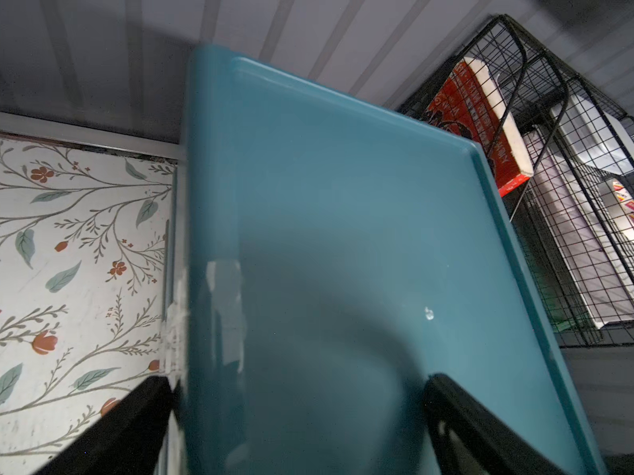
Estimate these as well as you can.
Guess how far the spot at pixel (x=80, y=37) is from the lens.
a) 10.9 cm
b) 5.8 cm
c) 3.1 cm
d) 20.6 cm
=> d
Guess how far the spot at pixel (x=523, y=347) is from the lens.
a) 22.2 cm
b) 35.2 cm
c) 14.0 cm
d) 55.9 cm
=> c
Guess how far the spot at pixel (x=329, y=107) is from the lens.
a) 7.6 cm
b) 12.5 cm
=> b
Guess how far the spot at pixel (x=149, y=361) is from the lens.
a) 13.5 cm
b) 23.0 cm
=> b
Guess how far the spot at pixel (x=322, y=324) is from the lens.
a) 12.5 cm
b) 6.1 cm
c) 8.7 cm
=> c
Guess how far the spot at pixel (x=23, y=15) is from the lens.
a) 18.5 cm
b) 9.2 cm
=> a
If I'm looking through this camera, how far away is the spot at pixel (x=369, y=128)?
a) 96.4 cm
b) 26.0 cm
c) 50.1 cm
d) 13.5 cm
=> d
